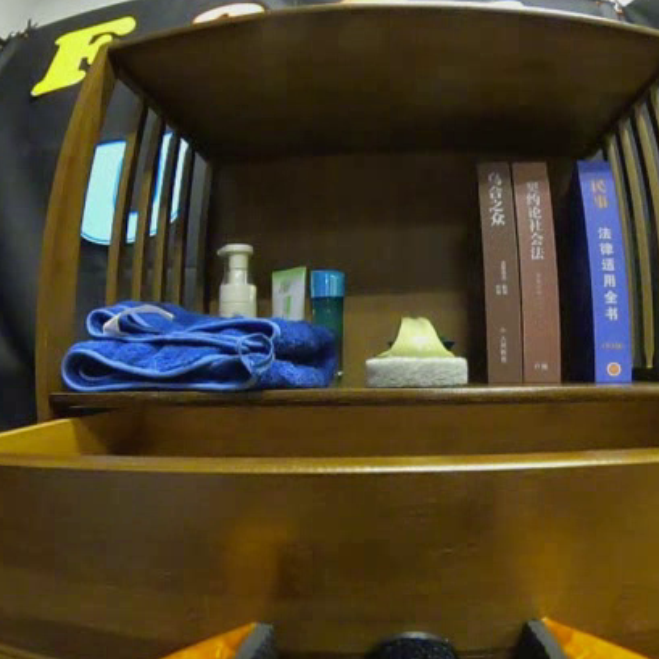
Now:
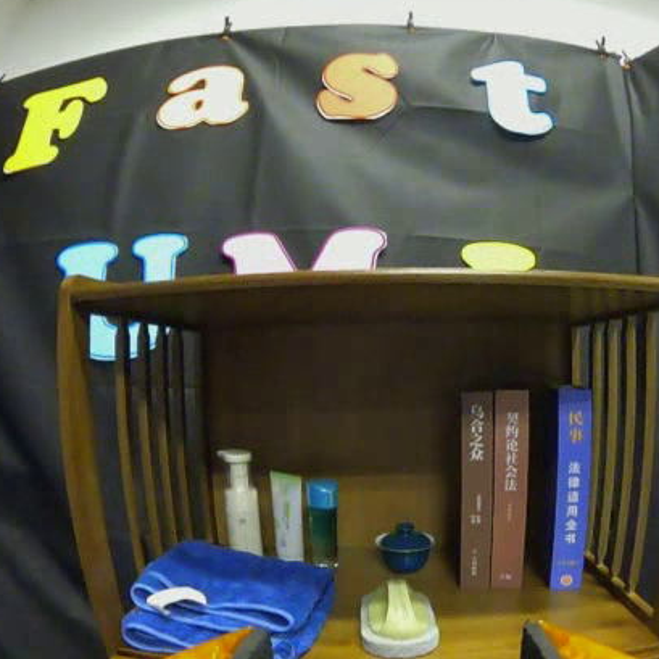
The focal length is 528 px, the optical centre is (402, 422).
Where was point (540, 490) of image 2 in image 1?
[571, 265]
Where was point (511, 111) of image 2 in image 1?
hidden
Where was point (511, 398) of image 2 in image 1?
[529, 169]
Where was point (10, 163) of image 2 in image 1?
[38, 87]
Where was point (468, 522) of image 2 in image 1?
[493, 298]
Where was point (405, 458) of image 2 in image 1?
[421, 274]
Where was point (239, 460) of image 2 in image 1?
[238, 251]
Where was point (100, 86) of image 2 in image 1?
[129, 23]
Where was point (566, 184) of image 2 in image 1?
hidden
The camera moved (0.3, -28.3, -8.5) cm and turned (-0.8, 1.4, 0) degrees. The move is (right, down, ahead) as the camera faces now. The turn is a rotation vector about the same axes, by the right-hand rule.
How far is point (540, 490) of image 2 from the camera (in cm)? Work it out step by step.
In image 1: (571, 265)
Lens distortion: too large to triangulate
Estimated depth: about 61.7 cm
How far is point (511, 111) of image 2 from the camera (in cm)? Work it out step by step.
In image 1: hidden, so can't triangulate
Estimated depth: about 103.7 cm
